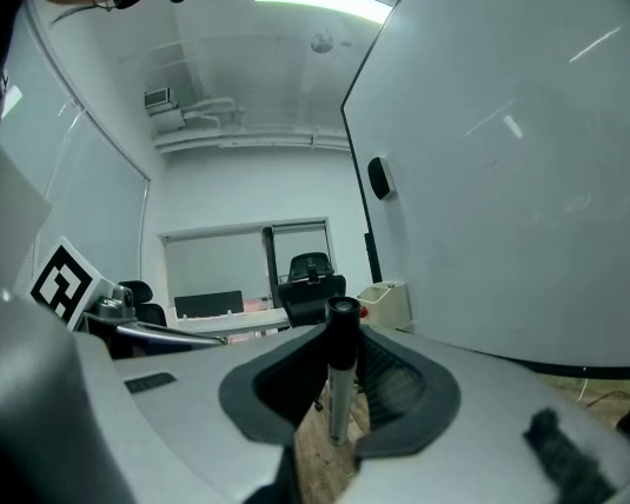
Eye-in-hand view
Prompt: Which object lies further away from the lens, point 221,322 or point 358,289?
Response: Point 358,289.

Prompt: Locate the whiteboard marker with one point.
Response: 340,375

